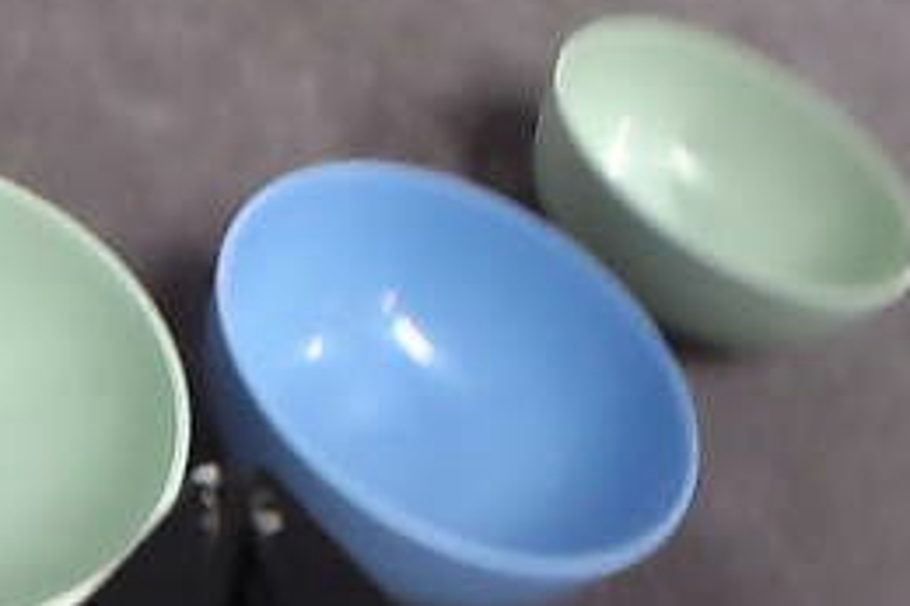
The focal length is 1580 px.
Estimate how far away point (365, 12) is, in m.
0.63
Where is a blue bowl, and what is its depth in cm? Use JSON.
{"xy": [463, 394], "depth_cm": 47.3}
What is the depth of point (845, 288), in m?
0.55
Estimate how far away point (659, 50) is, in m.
0.60
